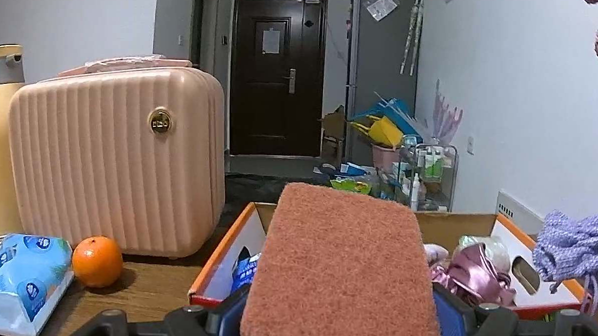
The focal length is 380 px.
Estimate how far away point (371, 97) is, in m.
2.926
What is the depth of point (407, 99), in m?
2.954
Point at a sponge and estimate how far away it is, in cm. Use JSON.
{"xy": [340, 307], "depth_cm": 12.2}
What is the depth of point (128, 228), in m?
0.406
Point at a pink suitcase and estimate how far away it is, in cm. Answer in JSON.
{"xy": [118, 145], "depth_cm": 37.4}
